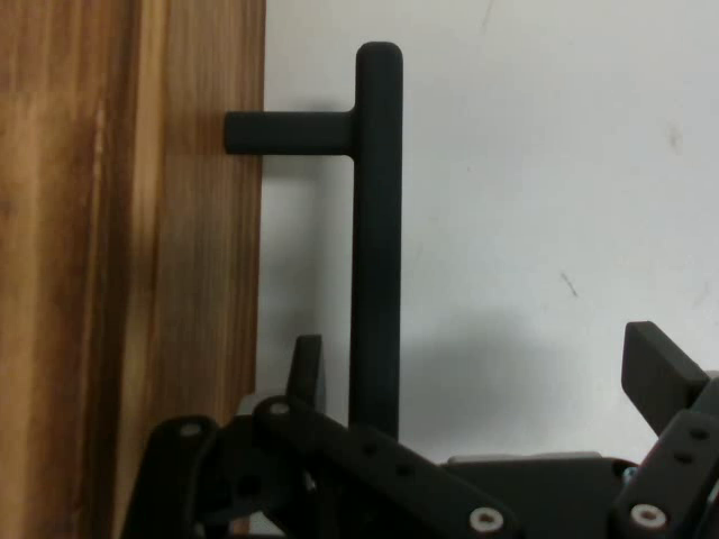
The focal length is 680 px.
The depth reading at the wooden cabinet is fifteen centimetres.
